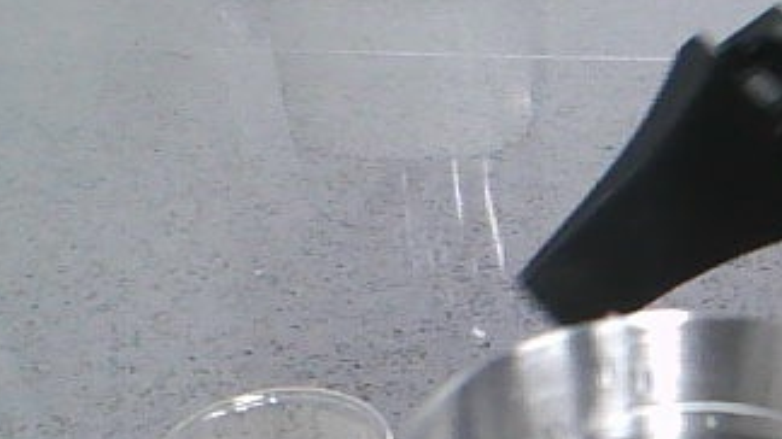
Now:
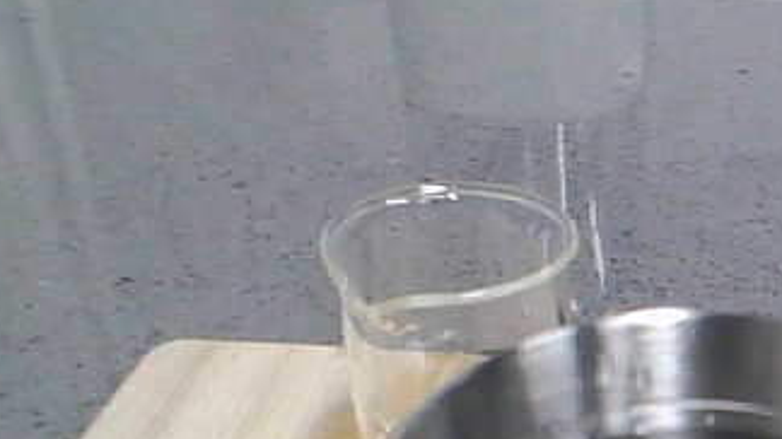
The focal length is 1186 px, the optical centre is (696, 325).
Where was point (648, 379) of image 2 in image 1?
moved
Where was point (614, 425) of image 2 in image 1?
moved
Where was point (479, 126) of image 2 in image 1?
[346, 225]
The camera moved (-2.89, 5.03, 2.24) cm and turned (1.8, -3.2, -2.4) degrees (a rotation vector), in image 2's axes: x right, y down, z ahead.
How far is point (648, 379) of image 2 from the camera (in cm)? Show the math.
In image 1: it moved, so can't triangulate
Depth by eye ≈ 10.9 cm
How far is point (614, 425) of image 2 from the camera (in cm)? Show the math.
In image 1: it moved, so can't triangulate
Depth by eye ≈ 10.9 cm
